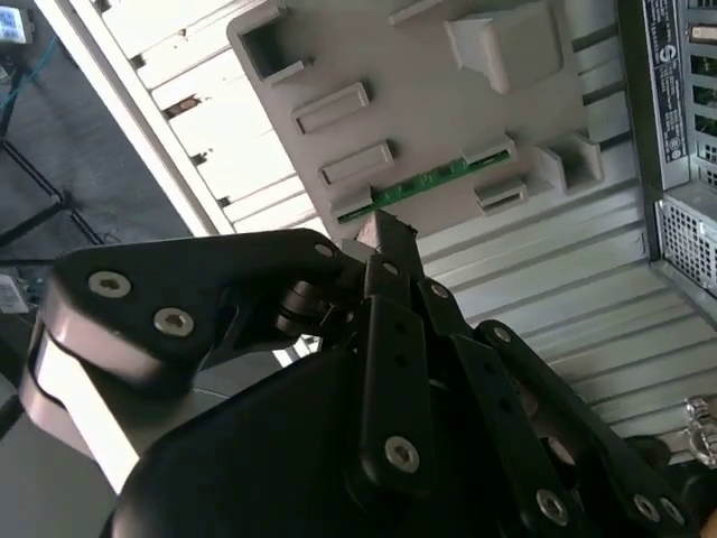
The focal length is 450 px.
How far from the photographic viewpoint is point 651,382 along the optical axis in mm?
459

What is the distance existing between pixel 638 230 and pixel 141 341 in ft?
1.36

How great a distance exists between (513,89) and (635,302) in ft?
1.03

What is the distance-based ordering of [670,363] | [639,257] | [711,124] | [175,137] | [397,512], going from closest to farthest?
[397,512], [711,124], [175,137], [639,257], [670,363]

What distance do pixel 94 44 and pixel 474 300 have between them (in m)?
0.37

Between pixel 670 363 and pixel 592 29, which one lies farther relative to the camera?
pixel 670 363

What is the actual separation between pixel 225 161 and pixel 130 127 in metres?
0.08

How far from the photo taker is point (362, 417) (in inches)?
2.75

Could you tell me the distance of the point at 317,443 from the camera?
0.228 feet

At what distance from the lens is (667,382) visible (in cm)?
45.9

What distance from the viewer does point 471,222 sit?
1.238 ft

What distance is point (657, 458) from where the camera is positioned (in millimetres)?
507

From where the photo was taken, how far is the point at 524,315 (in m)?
0.42

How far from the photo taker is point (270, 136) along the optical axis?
0.35 m

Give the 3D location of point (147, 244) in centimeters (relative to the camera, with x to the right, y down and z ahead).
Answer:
(-4.2, -0.4, 8.8)

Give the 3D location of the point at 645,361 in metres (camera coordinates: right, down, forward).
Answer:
(0.293, 0.097, 0.445)

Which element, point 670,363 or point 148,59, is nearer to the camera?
point 148,59

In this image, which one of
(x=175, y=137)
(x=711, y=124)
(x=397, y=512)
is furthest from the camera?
(x=175, y=137)

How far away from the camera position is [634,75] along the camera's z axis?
12.02 inches

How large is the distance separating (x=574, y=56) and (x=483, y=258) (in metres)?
0.17

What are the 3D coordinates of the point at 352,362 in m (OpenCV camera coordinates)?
(-0.001, 0.019, 0.089)

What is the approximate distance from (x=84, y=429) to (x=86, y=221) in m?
1.44

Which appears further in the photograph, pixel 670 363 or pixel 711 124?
pixel 670 363
